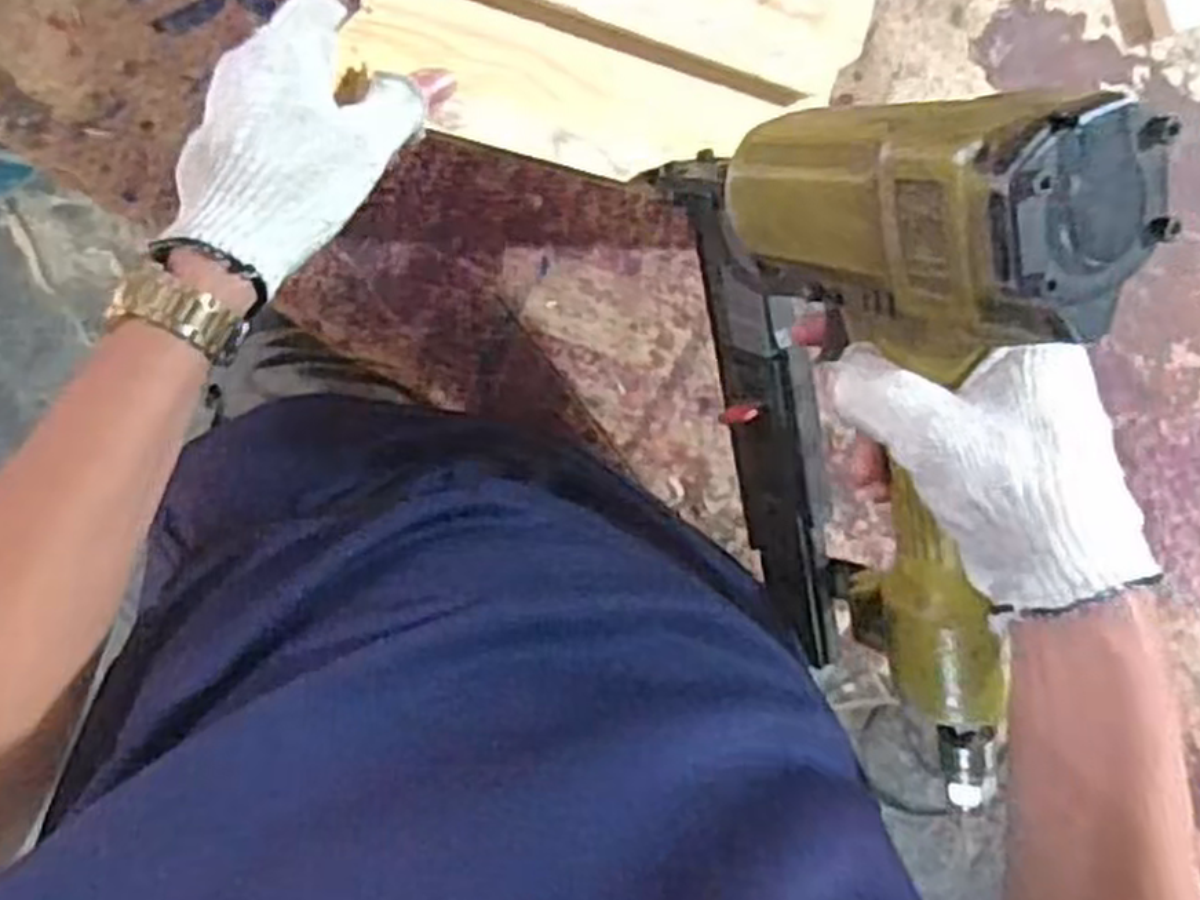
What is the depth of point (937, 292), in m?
0.419
